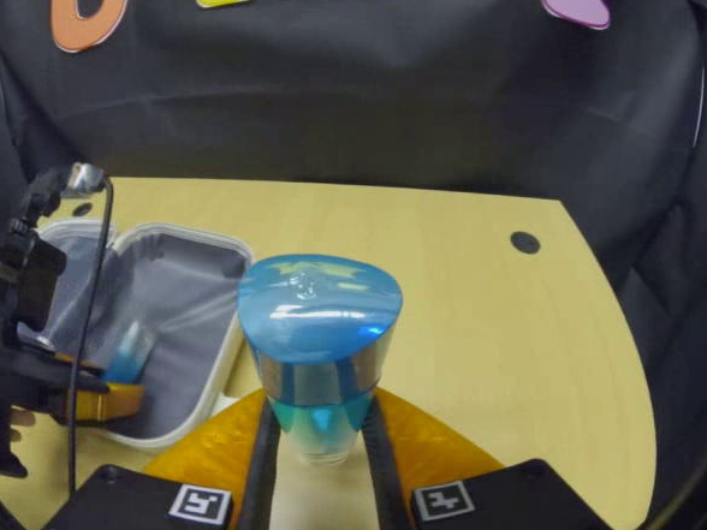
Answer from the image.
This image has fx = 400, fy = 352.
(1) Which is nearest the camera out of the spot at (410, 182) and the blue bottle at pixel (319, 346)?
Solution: The blue bottle at pixel (319, 346) is nearer the lens.
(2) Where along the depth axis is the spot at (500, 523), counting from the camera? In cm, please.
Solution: 5.9 cm.
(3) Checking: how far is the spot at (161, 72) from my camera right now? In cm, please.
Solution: It's roughly 57.1 cm from the lens.
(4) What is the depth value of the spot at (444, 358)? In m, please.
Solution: About 0.420 m from the camera.
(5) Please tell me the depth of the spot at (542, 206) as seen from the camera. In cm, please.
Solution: It's about 65.5 cm away.
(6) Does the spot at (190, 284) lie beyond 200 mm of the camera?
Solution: Yep
